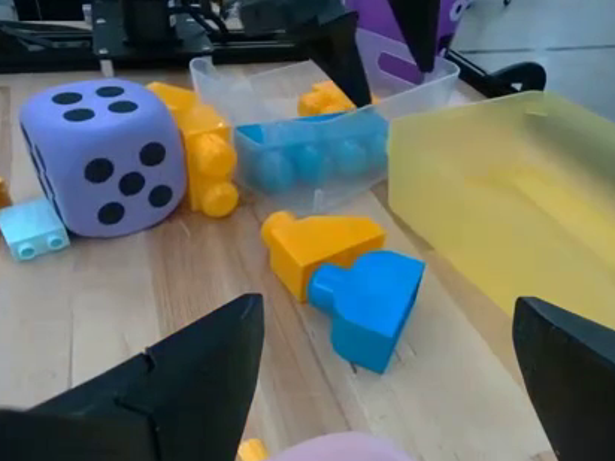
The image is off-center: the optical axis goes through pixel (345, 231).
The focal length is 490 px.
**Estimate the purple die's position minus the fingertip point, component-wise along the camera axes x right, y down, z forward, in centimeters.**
(-15.1, -6.3, 17.5)

